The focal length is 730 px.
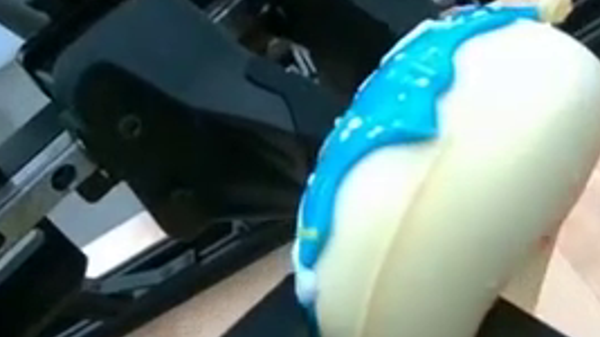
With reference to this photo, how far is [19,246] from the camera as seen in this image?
16.8 cm

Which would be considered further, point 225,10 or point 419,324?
point 225,10

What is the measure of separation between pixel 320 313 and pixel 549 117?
0.116 feet

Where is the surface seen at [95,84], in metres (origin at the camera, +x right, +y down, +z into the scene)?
(-0.039, -0.016, 0.138)

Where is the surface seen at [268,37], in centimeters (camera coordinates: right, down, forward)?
(-0.8, -3.3, 18.3)

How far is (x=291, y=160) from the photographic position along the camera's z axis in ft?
0.47

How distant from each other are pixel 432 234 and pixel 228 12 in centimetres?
10.3

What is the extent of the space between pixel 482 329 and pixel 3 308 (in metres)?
0.12

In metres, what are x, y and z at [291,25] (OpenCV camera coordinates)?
(-0.002, -0.034, 0.176)

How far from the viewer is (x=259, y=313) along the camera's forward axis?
0.292 ft

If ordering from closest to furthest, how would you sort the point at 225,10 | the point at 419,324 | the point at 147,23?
the point at 419,324, the point at 147,23, the point at 225,10

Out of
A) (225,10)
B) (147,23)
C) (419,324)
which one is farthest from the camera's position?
(225,10)

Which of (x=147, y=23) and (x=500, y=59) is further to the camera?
(x=147, y=23)

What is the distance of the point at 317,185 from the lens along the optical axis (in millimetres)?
92

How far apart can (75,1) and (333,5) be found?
58 millimetres

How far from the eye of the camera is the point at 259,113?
135 millimetres

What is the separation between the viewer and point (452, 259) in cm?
8.2

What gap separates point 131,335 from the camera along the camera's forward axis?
555 mm

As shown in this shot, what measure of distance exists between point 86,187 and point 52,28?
0.118ft

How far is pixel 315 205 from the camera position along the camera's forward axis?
91 millimetres

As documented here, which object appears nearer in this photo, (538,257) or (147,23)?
(538,257)

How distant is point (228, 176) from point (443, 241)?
0.08 metres

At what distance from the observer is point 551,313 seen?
0.36 metres
